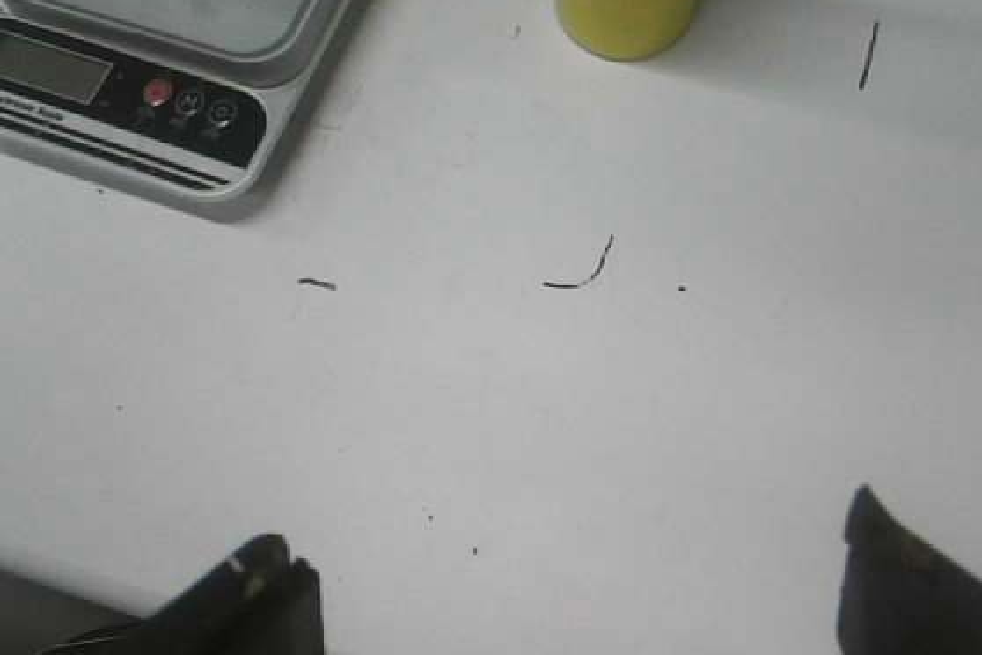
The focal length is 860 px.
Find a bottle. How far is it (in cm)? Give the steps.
Location: (623, 4)
Endpoints: (556, 6), (694, 6)
Apparent span = 694 - 556 = 138 px
Real span ≈ 5.9 cm
Depth = focal length · real span / apparent span = 860 · 5.9 / 138 = 36.8 cm
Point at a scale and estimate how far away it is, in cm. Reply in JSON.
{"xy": [159, 71], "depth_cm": 36.0}
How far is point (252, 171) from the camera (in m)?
0.344
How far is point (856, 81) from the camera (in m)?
0.385
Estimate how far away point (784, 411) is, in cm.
33.4
